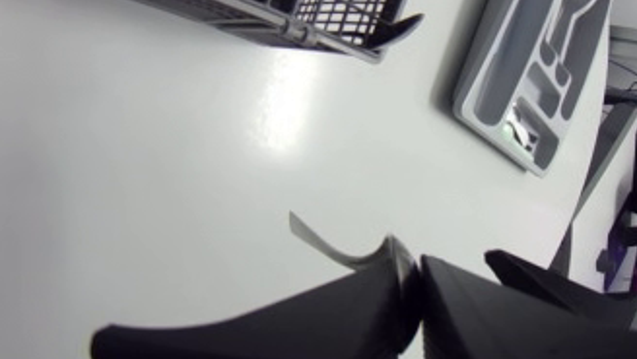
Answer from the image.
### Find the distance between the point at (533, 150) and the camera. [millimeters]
622

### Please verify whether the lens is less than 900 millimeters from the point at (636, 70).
No.

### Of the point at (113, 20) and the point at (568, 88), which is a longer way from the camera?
point at (568, 88)

